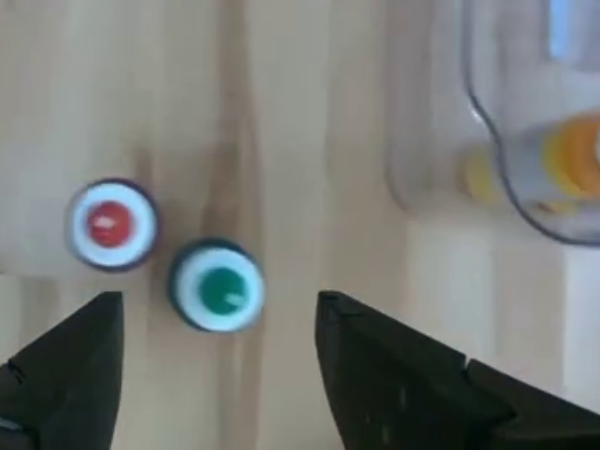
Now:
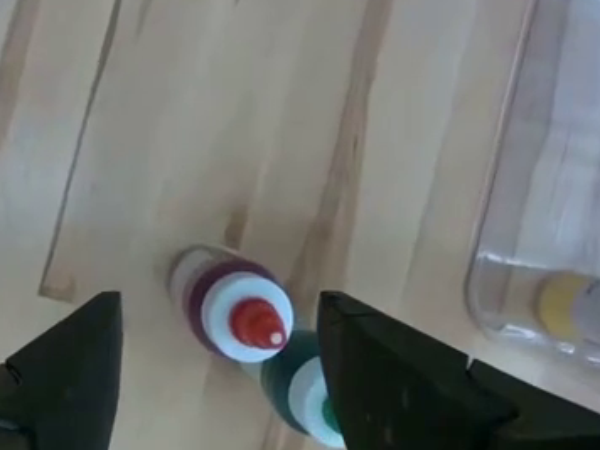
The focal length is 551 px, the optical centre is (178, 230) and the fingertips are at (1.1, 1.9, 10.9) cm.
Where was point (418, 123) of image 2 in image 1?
[300, 29]
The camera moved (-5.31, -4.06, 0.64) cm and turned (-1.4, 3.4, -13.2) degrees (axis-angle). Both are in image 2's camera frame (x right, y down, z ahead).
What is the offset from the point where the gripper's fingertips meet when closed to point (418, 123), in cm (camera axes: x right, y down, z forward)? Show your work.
Same point in image 1: (300, 29)
Lens distortion: small
Corrected for the turn = (300, 29) rotated by (1.4, -3.4, 13.2) degrees = (311, 46)
Parallax in x = 311 - 418 = -107 px
Pixels from centre = 311 - 178 = 133 px
Depth = (focal length * move right - pixels from centre * move ahead) / parallax = (551 * (-5.31) - 133 * 0.64) / (-107) = (-2925.81 - 85.12) / (-107) = -3010.93 / (-107) = 28.1 cm
Right of the camera = (x - centre x) * depth / focal length = (418 - 178) * 28.1 / 551 = 12.2 cm
Down from the camera = (y - centre y) * depth / focal length = (123 - 230) * 28.1 / 551 = -5.5 cm
From the fingertips = (right, down, depth) - fingertips = (12.2, -5.5, 28.1) - (1.1, 1.9, 10.9) = (11.1, -7.4, 17.2) cm
Between the fingers? no
